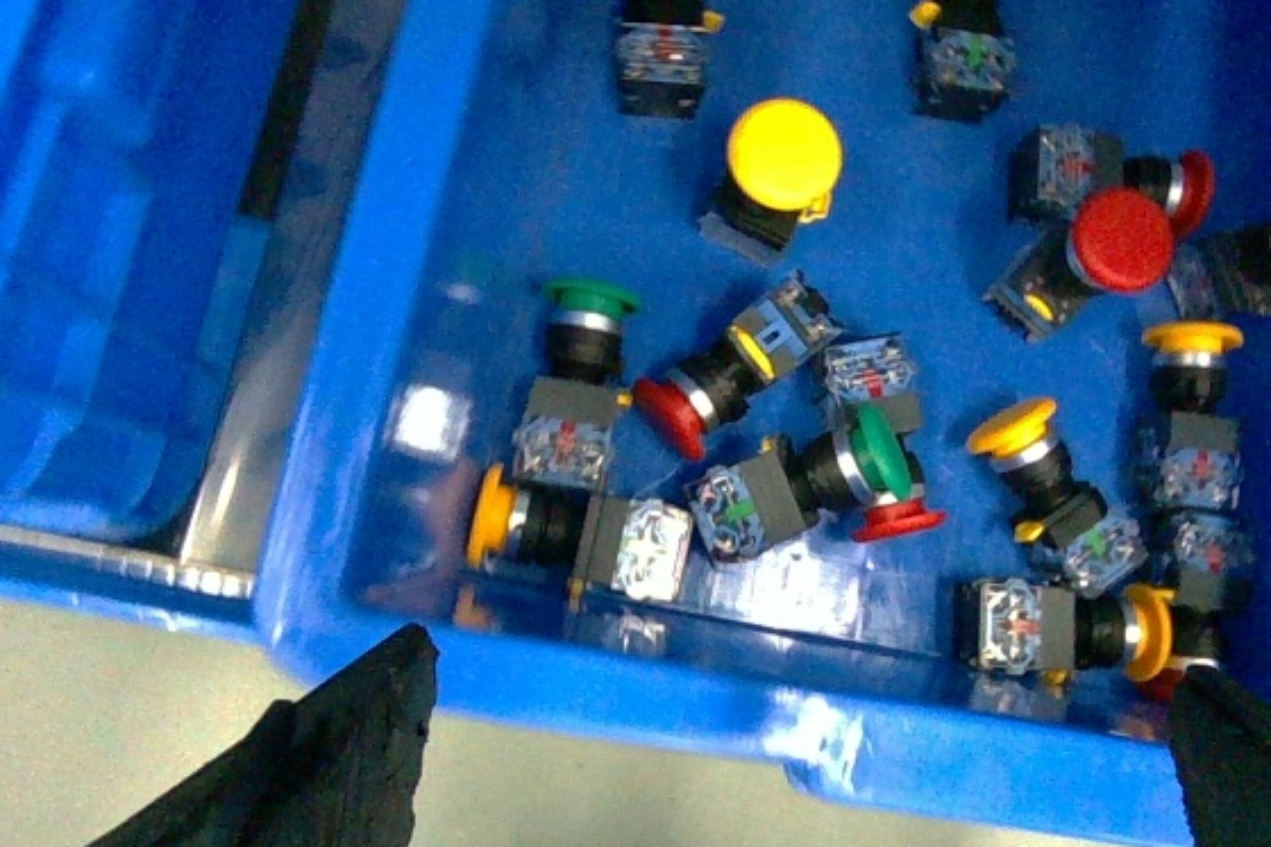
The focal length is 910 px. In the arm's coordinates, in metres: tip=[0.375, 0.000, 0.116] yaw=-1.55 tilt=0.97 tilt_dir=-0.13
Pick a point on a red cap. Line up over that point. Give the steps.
Red cap: pixel (1124, 244)
Where the gripper would land: (665, 753)
Offset right in the image ≈ 0.164 m
Offset up in the image ≈ 0.184 m
Image right, in the arm's axes = (cos(yaw), sin(yaw)) = (cos(-1.55), sin(-1.55)) = (0.021, -1.000)
Image up, in the arm's axes = (-sin(yaw), cos(yaw)) = (1.000, 0.021)
Move = offset right × image right + offset up × image up = 0.164 × (0.021, -1.000) + 0.184 × (1.000, 0.021) = (0.187, -0.160) m
New position = tip + move = (0.375, 0.000) + (0.187, -0.160) = (0.562, -0.160) m
Length of the move = √(0.187² + (-0.160)²) = 0.246 m
Lined up already (within 0.02 m)? 0.246 ≥ 0.02, so no
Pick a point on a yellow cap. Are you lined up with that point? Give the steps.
Yellow cap: pixel (786, 153)
Where the gripper would land: (665, 753)
Offset right in the image ≈ 0.043 m
Offset up in the image ≈ 0.205 m
Image right, in the arm's axes = (cos(yaw), sin(yaw)) = (cos(-1.55), sin(-1.55)) = (0.021, -1.000)
Image up, in the arm's axes = (-sin(yaw), cos(yaw)) = (1.000, 0.021)
Move = offset right × image right + offset up × image up = 0.043 × (0.021, -1.000) + 0.205 × (1.000, 0.021) = (0.206, -0.039) m
New position = tip + move = (0.375, 0.000) + (0.206, -0.039) = (0.581, -0.039) m
Length of the move = √(0.206² + (-0.039)²) = 0.210 m
Lined up (within 0.02 m)? 0.210 ≥ 0.02, so no
